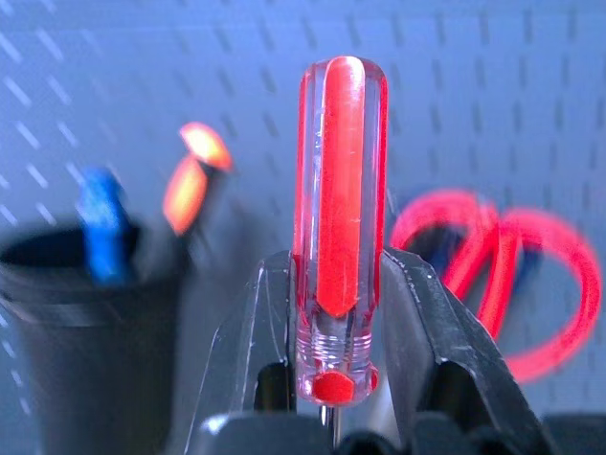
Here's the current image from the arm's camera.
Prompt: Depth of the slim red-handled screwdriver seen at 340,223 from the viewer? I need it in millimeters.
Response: around 95 millimeters

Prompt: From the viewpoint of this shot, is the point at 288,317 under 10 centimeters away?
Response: yep

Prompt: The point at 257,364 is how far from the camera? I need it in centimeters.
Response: around 6.2 centimeters

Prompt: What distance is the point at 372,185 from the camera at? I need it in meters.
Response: around 0.096 meters

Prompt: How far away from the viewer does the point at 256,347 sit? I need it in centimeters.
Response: around 6.5 centimeters

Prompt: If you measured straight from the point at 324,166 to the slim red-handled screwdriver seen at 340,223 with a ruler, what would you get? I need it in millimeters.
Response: around 15 millimeters

